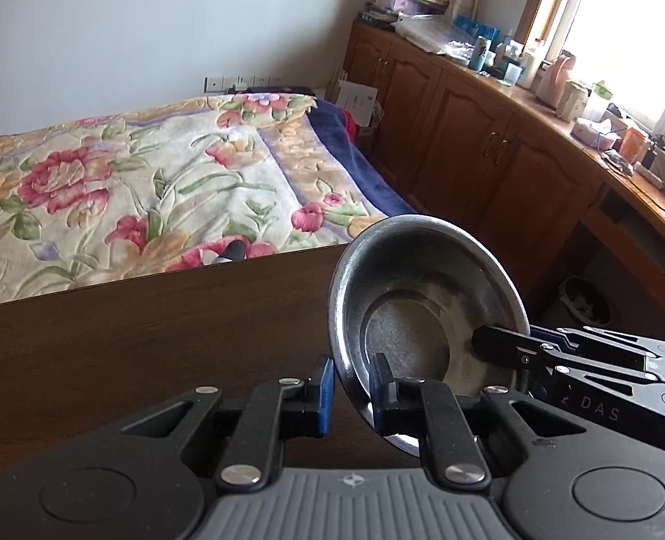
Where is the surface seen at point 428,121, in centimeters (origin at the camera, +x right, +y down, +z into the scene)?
(39.1, -62.0, 146.3)

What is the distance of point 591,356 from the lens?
19.1 cm

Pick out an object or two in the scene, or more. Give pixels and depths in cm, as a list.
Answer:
- dark brown wooden table [97, 355]: 22.1 cm
- round stainless-steel bowl [417, 299]: 21.6 cm
- floral quilt [112, 182]: 76.2 cm

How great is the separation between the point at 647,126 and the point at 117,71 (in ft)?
7.659

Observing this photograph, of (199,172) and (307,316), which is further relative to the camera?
(199,172)

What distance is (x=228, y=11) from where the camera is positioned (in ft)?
4.806

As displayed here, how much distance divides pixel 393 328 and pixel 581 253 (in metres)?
1.242

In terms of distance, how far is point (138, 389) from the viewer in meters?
0.213

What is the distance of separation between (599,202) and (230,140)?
3.472 feet

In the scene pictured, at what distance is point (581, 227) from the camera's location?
3.227 ft

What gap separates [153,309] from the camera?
25.8cm

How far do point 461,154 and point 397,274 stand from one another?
1302 millimetres

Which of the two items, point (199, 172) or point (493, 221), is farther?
point (493, 221)

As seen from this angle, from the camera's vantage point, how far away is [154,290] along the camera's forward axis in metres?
0.269

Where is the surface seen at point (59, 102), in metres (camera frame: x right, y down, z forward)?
(-1.341, -0.814, 1.356)

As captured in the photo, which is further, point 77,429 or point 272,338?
point 272,338

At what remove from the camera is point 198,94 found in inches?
67.84

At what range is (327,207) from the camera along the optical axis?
0.838 m
